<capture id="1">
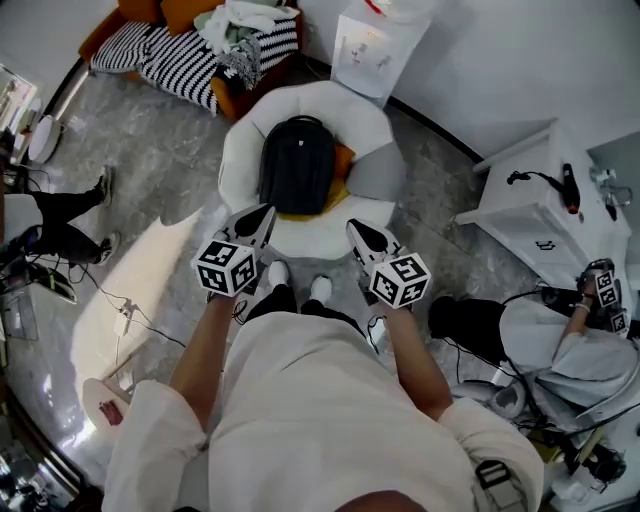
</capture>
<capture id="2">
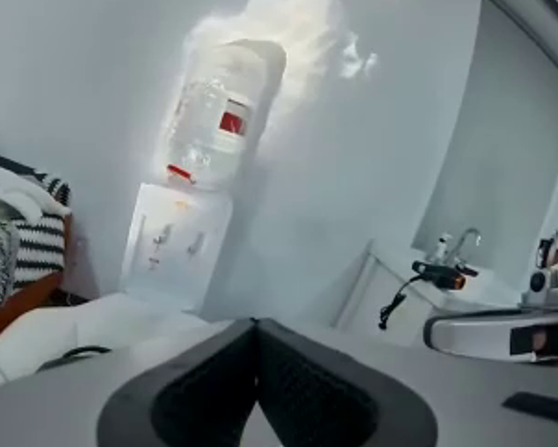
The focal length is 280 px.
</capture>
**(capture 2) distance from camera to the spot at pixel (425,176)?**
1.311 m

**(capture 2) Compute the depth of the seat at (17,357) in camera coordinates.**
0.504 m

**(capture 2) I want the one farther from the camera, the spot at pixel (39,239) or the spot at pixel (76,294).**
the spot at pixel (76,294)

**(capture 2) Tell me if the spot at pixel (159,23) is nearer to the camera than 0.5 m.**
no

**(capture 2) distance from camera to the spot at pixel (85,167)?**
0.982 m

